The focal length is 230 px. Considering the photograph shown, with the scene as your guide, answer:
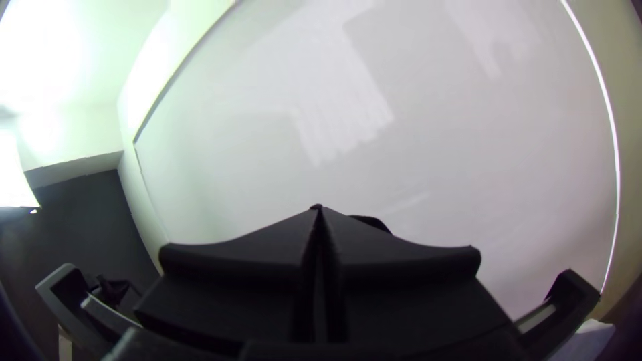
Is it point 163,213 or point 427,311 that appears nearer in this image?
point 427,311

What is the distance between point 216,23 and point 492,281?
1.177m

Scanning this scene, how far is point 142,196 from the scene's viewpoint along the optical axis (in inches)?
41.38

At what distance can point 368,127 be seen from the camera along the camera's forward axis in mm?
515

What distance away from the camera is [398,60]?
0.466 meters

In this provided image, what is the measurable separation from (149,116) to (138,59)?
39.8 cm

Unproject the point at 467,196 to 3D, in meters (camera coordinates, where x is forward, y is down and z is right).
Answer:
(0.444, 0.100, 0.333)

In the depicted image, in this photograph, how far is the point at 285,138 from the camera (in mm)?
601

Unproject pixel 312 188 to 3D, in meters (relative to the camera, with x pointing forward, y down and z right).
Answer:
(0.590, 0.090, -0.023)

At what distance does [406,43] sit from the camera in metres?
0.453

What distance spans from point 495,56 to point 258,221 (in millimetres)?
795

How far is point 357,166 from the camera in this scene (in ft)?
1.766

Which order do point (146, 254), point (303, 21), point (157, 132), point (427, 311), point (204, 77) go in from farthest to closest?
point (146, 254) → point (157, 132) → point (204, 77) → point (303, 21) → point (427, 311)

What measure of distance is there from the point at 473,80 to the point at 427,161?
215mm

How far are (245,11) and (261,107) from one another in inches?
13.02

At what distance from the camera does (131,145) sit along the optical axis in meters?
1.032

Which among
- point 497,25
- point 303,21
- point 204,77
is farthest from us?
point 204,77

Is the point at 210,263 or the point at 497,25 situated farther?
the point at 497,25

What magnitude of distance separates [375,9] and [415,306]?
578 mm

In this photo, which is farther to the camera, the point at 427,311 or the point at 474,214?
the point at 474,214

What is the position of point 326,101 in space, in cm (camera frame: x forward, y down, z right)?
(54.4, -12.5, 1.1)

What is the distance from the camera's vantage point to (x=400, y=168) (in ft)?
1.639

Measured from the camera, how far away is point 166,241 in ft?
3.295
